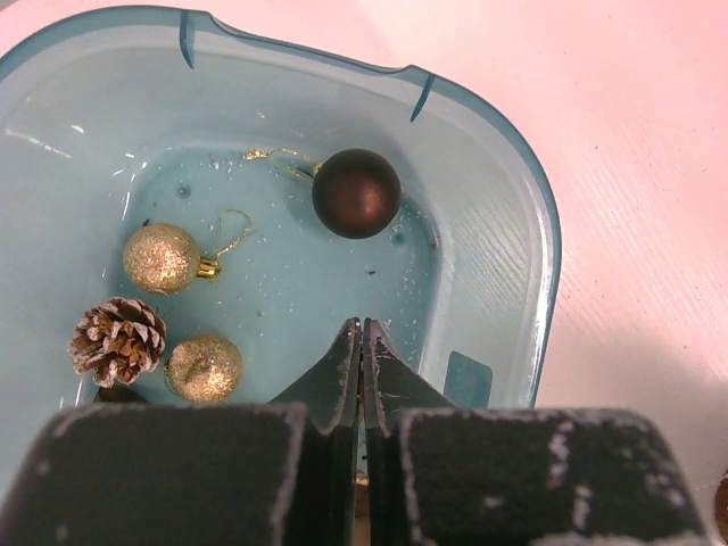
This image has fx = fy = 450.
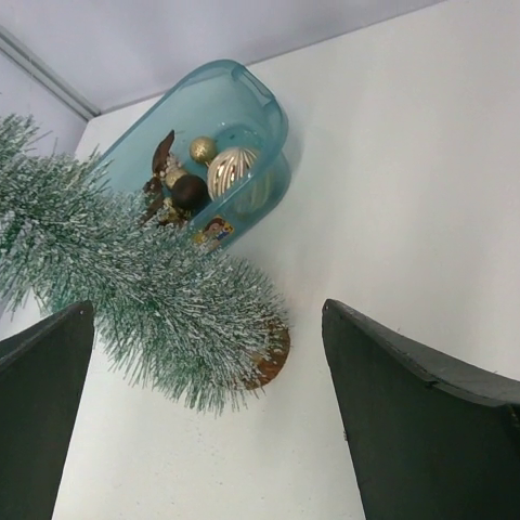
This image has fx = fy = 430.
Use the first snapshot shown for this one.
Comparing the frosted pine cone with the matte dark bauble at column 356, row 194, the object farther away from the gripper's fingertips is the frosted pine cone.
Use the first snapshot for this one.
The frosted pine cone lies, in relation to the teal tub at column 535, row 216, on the left side of it in the image.
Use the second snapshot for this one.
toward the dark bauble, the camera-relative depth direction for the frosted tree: farther
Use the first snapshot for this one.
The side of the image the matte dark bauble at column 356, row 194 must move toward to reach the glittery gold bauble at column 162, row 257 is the left.
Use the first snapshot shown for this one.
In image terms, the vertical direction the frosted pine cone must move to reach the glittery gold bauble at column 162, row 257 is up.
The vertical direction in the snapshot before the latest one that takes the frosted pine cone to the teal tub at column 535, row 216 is up.
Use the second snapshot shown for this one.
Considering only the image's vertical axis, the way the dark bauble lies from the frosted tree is up.
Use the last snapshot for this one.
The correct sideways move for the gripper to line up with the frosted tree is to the left.
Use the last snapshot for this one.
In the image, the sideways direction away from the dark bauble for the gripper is right.
